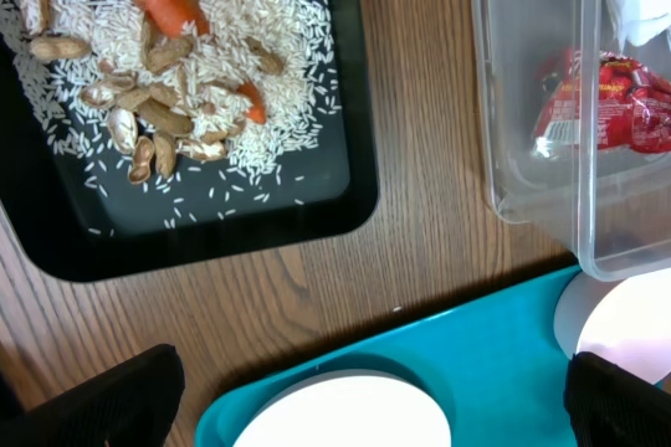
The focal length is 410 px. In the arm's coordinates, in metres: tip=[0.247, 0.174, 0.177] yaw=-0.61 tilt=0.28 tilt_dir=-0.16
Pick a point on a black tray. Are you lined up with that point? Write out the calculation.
Black tray: pixel (55, 209)
Spot straight below the gripper: (303, 186)
Error right in the picture ≈ -0.139 m
Error up in the picture ≈ -0.005 m
Picture right, in the arm's axes = (cos(yaw), sin(yaw)) = (cos(-0.61), sin(-0.61)) = (0.820, -0.573)
Picture up, in the arm's axes = (-sin(yaw), cos(yaw)) = (0.573, 0.820)
Move = error right × picture right + error up × picture up = -0.139 × (0.820, -0.573) + (-0.005) × (0.573, 0.820) = (-0.117, 0.076) m
Target = tip + move = (0.247, 0.174) + (-0.117, 0.076) = (0.130, 0.250) m
Distance to move = √((-0.117)² + 0.076²) = 0.140 m
Lined up (within 0.02 m)? 0.140 ≥ 0.02, so no
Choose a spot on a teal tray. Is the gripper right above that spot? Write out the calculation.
Teal tray: pixel (480, 355)
Spot straight below the gripper: (303, 186)
Error right in the picture ≈ 0.143 m
Error up in the picture ≈ -0.156 m
Picture right, in the arm's axes = (cos(yaw), sin(yaw)) = (cos(-0.61), sin(-0.61)) = (0.820, -0.573)
Picture up, in the arm's axes = (-sin(yaw), cos(yaw)) = (0.573, 0.820)
Move = error right × picture right + error up × picture up = 0.143 × (0.820, -0.573) + (-0.156) × (0.573, 0.820) = (0.028, -0.210) m
Target = tip + move = (0.247, 0.174) + (0.028, -0.210) = (0.275, -0.036) m
Distance to move = √(0.028² + (-0.210)²) = 0.212 m
Lined up (within 0.02 m)? 0.212 ≥ 0.02, so no
